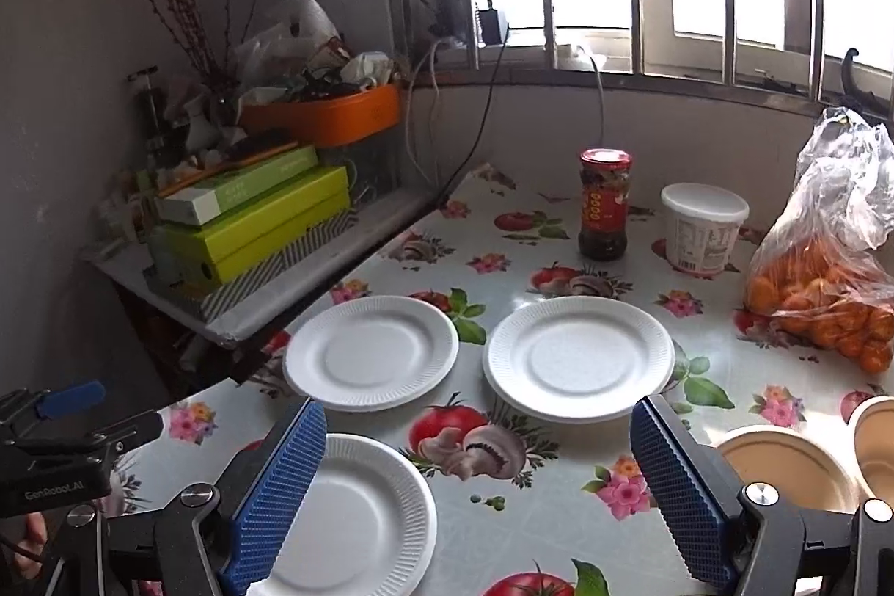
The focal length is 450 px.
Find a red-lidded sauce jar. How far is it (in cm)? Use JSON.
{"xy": [603, 166], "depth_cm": 51.5}
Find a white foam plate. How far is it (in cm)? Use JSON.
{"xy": [358, 547], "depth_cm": 27.0}
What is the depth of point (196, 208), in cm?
51.5
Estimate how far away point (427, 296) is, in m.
0.535
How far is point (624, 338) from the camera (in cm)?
42.7
